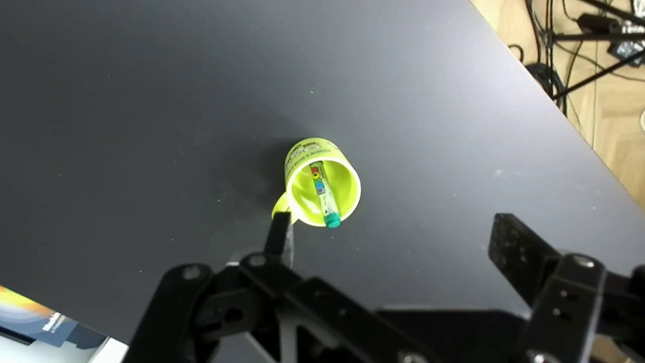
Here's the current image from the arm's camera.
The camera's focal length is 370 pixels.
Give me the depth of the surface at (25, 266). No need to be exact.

Around 509 millimetres

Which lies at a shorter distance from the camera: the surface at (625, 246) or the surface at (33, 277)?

The surface at (33, 277)

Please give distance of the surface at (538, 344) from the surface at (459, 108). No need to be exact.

Around 488 millimetres

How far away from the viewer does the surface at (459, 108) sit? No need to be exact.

Around 518 millimetres

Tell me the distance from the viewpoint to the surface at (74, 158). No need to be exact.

Around 467 millimetres

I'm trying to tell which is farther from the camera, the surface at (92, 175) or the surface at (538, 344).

The surface at (92, 175)

